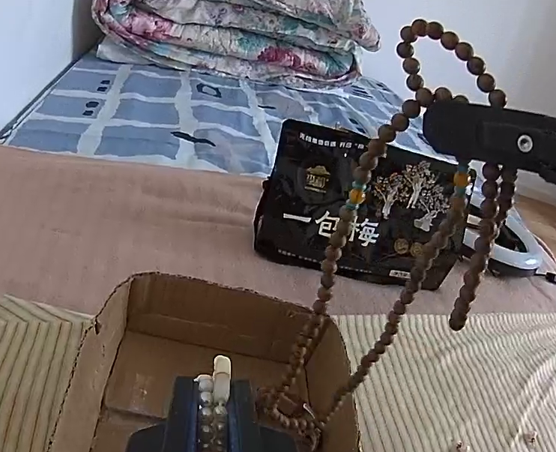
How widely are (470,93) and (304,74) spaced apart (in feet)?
3.184

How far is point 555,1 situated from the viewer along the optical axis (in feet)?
5.194

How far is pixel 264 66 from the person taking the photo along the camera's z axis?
117.9cm

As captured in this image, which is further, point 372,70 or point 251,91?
point 372,70

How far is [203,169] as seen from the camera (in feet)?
2.161

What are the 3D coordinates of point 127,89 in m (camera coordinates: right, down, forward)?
(-0.307, -0.294, 0.910)

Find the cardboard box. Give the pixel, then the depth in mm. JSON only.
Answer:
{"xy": [87, 393], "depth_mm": 258}

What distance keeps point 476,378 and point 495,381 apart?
0.087ft

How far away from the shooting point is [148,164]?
1.990 ft

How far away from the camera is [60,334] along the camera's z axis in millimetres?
327

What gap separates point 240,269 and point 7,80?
0.525 m

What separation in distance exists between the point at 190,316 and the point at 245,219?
22.2 centimetres

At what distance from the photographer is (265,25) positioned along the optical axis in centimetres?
110.4

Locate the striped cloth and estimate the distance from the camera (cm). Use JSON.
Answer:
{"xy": [492, 402], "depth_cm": 40.1}

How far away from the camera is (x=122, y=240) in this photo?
459 millimetres

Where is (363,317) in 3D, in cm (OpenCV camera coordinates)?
(8.7, 8.9, 45.2)

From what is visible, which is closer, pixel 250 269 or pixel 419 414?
pixel 419 414

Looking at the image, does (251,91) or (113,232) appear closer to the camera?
(113,232)

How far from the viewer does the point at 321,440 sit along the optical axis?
29.8 centimetres
